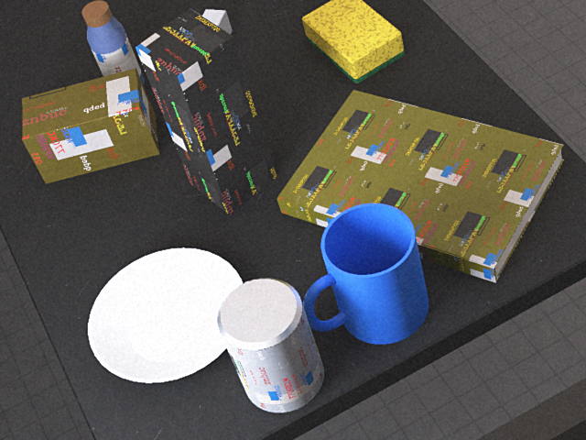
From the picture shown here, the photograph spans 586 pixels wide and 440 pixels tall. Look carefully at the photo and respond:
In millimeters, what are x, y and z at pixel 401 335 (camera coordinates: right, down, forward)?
(99, 105, 1091)

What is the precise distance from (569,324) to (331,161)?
3.512 feet

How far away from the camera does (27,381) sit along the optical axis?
2.325 meters

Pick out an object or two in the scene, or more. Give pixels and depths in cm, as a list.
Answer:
- box [89,126]: 126.8 cm

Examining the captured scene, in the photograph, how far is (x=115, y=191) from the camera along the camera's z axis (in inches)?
50.89

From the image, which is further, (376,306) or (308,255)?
(308,255)

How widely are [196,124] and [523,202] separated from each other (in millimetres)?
319

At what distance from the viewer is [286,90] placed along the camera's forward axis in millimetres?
1339

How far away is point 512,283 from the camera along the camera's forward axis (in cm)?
111.0

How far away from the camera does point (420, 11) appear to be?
1.378 meters

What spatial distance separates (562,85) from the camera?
2538mm

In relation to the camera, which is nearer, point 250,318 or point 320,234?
point 250,318

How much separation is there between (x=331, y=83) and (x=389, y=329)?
35.7 cm

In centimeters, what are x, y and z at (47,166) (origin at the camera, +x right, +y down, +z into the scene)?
(-26.7, -5.8, 130.1)

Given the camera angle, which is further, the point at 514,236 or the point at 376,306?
the point at 514,236

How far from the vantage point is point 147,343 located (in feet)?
3.763

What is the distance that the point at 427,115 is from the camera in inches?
48.77

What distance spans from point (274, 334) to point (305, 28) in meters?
0.490
